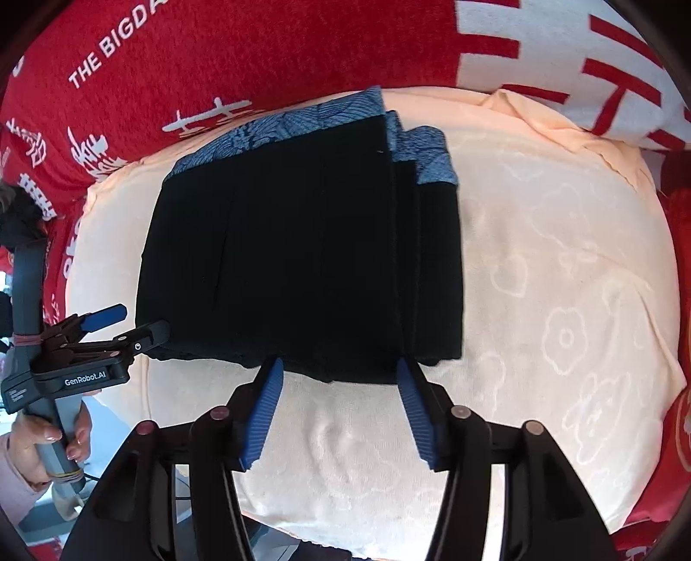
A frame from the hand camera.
The z-distance from the camera to the surface at (293,307) is 5.8 in.
The additional distance from the camera to the surface at (160,310), beyond the surface at (329,333), is 2.2 in.
The distance from the camera to the surface at (473,166) comes out to 7.2 in.
The estimated depth of the surface at (314,70) from the camera is 7.1 in.
The picture puts the surface at (445,341) at a depth of 5.4 in.
The camera sees the surface at (543,247) at a depth of 6.3 in.
The straight-line distance between the surface at (473,166) and the surface at (293,307) is 7.0 in.
